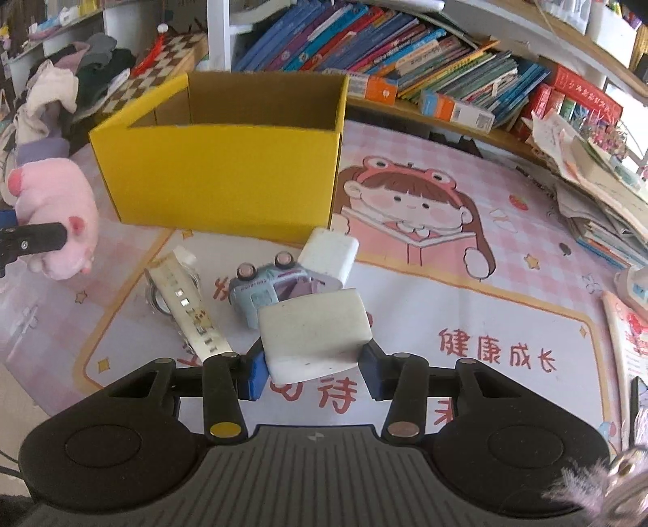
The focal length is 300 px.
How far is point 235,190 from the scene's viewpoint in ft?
0.810

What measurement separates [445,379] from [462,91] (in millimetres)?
598

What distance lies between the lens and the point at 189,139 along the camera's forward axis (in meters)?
0.210

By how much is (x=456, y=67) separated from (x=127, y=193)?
0.587 m

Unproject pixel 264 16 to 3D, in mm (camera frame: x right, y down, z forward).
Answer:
(-94, -484, 419)

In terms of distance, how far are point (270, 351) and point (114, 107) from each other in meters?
0.594

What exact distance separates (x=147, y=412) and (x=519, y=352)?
11.24 inches

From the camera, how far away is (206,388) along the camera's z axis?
75mm

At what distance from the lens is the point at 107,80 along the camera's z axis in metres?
0.455

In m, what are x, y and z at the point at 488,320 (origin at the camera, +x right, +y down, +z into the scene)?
(0.162, 0.047, 0.246)

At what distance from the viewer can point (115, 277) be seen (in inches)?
9.72

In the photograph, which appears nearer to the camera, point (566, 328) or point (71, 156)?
point (566, 328)

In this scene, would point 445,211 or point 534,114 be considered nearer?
point 445,211

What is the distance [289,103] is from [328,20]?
0.863 feet

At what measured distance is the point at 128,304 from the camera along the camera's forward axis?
0.755ft

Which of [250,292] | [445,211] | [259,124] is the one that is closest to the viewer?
[250,292]

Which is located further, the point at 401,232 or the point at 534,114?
the point at 534,114

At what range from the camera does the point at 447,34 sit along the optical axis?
1.309 ft

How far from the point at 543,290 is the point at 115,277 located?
45.8cm

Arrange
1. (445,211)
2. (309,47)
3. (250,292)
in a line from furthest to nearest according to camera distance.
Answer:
(309,47)
(445,211)
(250,292)

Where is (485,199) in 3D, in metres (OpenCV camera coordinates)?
(0.248, -0.102, 0.379)

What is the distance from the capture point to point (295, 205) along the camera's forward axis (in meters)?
0.253

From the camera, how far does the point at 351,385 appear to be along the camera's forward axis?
0.203m
